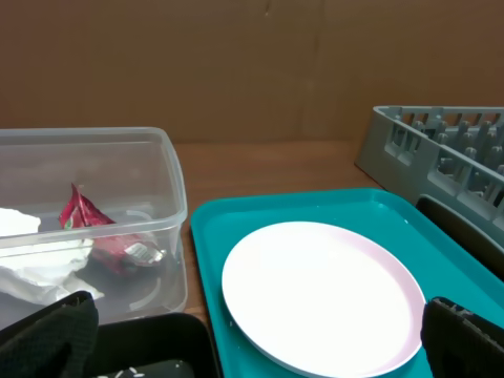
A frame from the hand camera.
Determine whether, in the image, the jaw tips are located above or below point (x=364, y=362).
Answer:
above
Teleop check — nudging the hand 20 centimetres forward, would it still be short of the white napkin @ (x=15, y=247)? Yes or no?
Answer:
no
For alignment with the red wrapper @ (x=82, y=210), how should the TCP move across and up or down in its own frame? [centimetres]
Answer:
left: 18.4 centimetres; down: 10.0 centimetres
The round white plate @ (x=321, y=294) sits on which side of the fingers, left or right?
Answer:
right
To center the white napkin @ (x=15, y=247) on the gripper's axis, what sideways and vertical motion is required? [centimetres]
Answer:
left: 15.1 centimetres; down: 5.0 centimetres
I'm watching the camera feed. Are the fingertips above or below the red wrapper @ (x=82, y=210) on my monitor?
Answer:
below
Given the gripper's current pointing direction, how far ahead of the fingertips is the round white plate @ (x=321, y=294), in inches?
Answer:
about 6.9 inches
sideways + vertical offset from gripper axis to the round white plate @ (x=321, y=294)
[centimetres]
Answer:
right: 5.7 centimetres; down: 15.9 centimetres
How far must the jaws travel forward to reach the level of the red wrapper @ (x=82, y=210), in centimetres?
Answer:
about 23.3 centimetres
